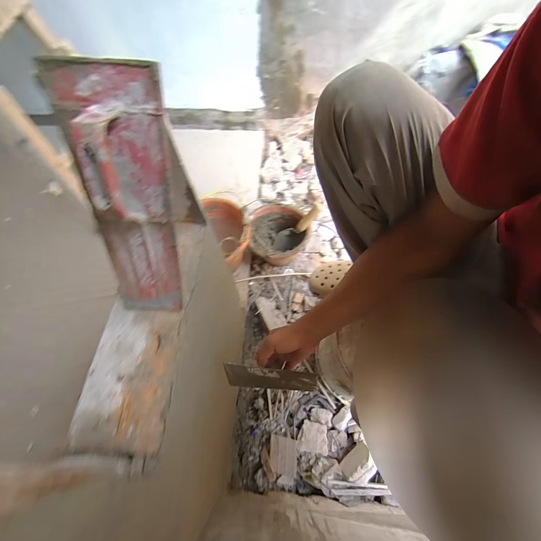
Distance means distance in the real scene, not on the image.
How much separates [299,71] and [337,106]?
1.12 m

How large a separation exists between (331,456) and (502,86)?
3.053 ft

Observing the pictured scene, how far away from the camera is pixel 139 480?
278 mm

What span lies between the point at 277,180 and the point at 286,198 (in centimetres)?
14.2

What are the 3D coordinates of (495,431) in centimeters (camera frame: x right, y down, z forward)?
(18.3, 13.1, 21.2)

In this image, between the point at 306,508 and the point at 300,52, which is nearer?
the point at 306,508

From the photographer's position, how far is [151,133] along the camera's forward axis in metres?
0.27

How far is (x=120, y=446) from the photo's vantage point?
12.53 inches

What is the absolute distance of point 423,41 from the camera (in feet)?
3.33

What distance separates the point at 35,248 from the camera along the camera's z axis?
1.16 meters

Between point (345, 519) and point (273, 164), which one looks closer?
point (345, 519)

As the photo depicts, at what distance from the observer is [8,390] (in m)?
0.87

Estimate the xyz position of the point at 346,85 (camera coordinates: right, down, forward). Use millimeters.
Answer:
(77, -189, 267)

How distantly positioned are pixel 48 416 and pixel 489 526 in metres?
1.17

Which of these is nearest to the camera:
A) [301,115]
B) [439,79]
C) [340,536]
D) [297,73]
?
[340,536]

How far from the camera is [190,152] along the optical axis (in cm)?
135.9

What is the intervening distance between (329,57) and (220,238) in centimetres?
88.5

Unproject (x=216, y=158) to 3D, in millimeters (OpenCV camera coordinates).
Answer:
(-292, -604, 1415)

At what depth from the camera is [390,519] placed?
62.7 centimetres

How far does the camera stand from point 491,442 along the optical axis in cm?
20.4

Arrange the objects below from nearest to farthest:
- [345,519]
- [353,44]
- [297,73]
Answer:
1. [345,519]
2. [353,44]
3. [297,73]

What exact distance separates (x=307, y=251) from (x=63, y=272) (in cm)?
103.0

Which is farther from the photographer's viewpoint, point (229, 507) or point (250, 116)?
point (250, 116)
